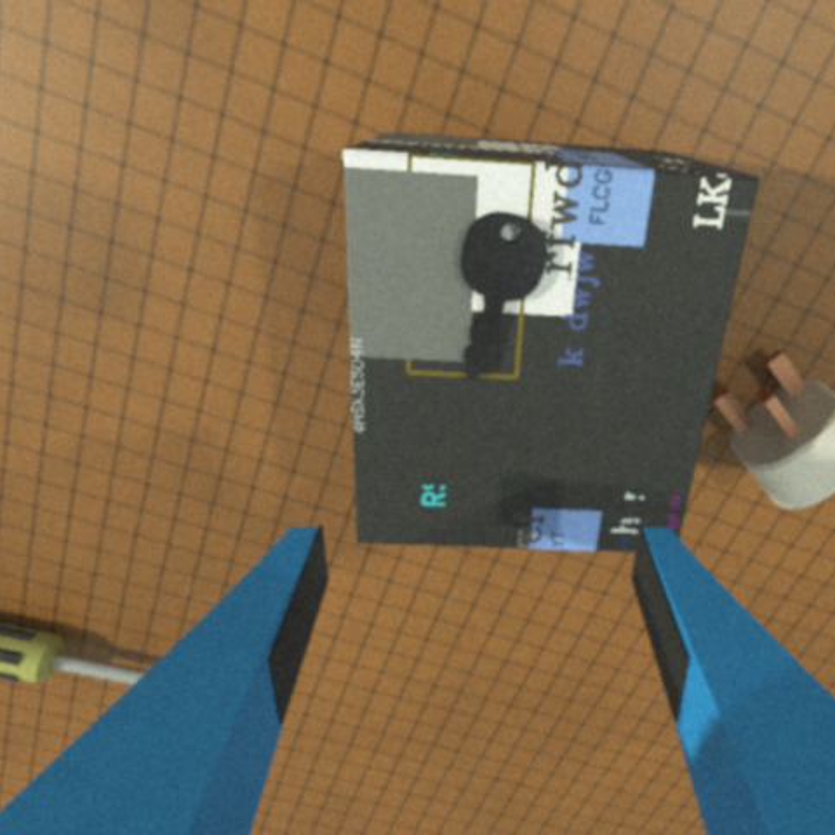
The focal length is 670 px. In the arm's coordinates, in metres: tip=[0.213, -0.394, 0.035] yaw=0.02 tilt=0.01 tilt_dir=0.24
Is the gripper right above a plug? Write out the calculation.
Plug: pixel (799, 442)
Spot straight below the gripper: (480, 471)
Offset right in the image ≈ 0.106 m
Offset up in the image ≈ -0.016 m, after correcting for the viewing angle (in raw pixels, the point is above the landing spot)
Image right, in the arm's axes = (cos(yaw), sin(yaw)) = (cos(0.02), sin(0.02)) = (1.000, 0.020)
Image up, in the arm's axes = (-sin(yaw), cos(yaw)) = (-0.020, 1.000)
Move = offset right × image right + offset up × image up = 0.106 × (1.000, 0.020) + (-0.016) × (-0.020, 1.000) = (0.106, -0.014) m
Target = tip + move = (0.213, -0.394) + (0.106, -0.014) = (0.319, -0.408) m
Distance to move = √(0.106² + (-0.014)²) = 0.107 m
Lined up (within 0.02 m)? 0.107 ≥ 0.02, so no
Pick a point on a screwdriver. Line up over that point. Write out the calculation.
Screwdriver: pixel (18, 651)
Spot straight below the gripper: (480, 471)
Offset right in the image ≈ -0.187 m
Offset up in the image ≈ -0.121 m
Image right, in the arm's axes = (cos(yaw), sin(yaw)) = (cos(0.02), sin(0.02)) = (1.000, 0.020)
Image up, in the arm's axes = (-sin(yaw), cos(yaw)) = (-0.020, 1.000)
Move = offset right × image right + offset up × image up = -0.187 × (1.000, 0.020) + (-0.121) × (-0.020, 1.000) = (-0.185, -0.125) m
Target = tip + move = (0.213, -0.394) + (-0.185, -0.125) = (0.028, -0.519) m
Distance to move = √((-0.185)² + (-0.125)²) = 0.223 m
Lined up to begin with (within 0.02 m)? 0.223 ≥ 0.02, so no
